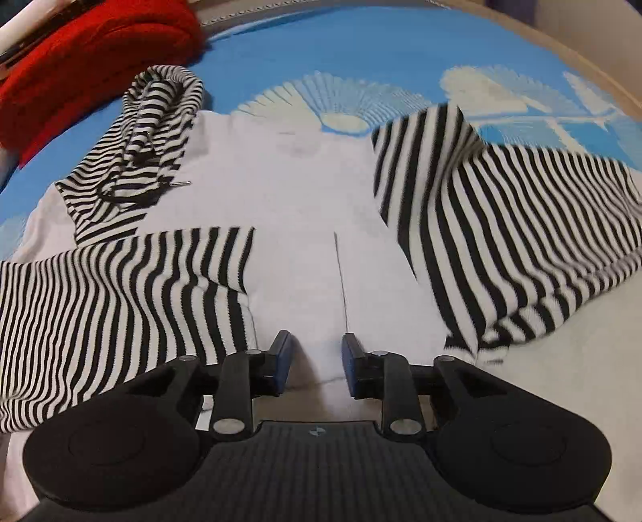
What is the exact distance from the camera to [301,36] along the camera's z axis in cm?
42.4

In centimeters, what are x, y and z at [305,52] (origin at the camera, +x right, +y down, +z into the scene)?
(-2.0, -33.1, 37.5)

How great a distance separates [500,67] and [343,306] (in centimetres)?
41.5

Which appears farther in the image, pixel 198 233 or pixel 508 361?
pixel 198 233

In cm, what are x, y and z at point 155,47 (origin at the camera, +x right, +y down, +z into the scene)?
(-34.6, -46.8, 43.7)

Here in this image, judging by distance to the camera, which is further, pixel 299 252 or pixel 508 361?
pixel 299 252

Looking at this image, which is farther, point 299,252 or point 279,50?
point 279,50

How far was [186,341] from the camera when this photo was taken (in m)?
0.176

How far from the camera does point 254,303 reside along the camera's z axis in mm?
183

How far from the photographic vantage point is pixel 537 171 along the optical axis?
20.1 centimetres

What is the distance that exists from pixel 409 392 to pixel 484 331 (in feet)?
0.359

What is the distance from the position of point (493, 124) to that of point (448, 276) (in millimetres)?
186

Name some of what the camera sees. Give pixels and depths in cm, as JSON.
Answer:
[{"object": "blue-and-white cloth", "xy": [361, 45], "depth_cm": 36.3}, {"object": "hood", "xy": [144, 140], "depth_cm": 31.2}]

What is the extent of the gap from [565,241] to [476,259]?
84 mm

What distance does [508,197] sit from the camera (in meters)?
0.193

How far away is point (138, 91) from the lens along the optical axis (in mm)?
419

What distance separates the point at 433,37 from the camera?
0.363 metres

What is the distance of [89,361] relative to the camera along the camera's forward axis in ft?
0.589
